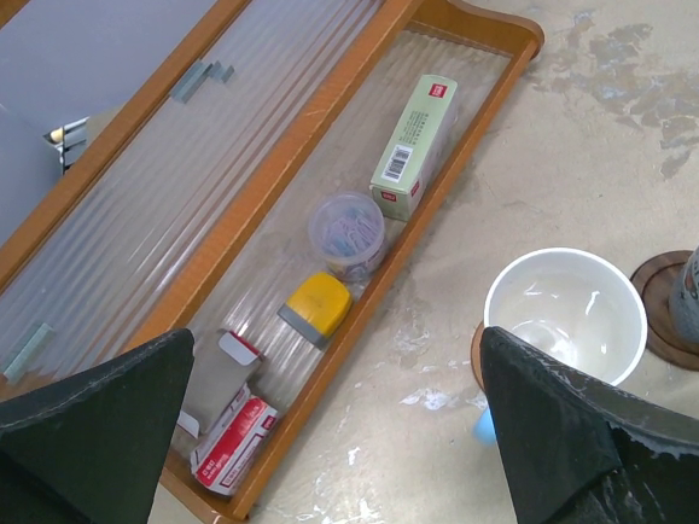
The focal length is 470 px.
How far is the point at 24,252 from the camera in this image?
29.2 cm

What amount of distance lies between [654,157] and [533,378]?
1.216 ft

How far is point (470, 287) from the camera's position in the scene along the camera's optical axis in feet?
1.243

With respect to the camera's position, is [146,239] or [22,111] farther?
[22,111]

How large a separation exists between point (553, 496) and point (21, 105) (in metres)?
0.676

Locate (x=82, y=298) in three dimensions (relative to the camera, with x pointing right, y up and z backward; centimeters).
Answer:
(-15.5, -2.1, -27.5)

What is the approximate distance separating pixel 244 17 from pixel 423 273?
0.238 meters

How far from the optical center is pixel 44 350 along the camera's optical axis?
26.5 cm

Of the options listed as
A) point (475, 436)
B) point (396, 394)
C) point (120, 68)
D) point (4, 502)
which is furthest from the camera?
point (120, 68)

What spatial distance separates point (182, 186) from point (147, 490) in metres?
0.209

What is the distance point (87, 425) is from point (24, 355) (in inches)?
8.51

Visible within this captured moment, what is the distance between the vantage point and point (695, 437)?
0.063 meters

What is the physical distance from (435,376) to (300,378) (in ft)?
0.354

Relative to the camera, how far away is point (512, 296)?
0.290m

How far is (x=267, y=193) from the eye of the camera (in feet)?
0.864

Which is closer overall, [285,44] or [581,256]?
[581,256]

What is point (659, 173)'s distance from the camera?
0.377 m

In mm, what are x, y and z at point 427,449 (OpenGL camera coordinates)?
(57, -136, -339)

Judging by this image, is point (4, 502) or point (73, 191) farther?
point (73, 191)

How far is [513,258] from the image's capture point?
0.380 meters

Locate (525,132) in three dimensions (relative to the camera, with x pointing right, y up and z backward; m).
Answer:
(0.161, 0.119, -0.423)

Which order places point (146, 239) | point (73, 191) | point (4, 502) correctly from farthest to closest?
point (73, 191) → point (146, 239) → point (4, 502)

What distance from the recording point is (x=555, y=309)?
31.1cm
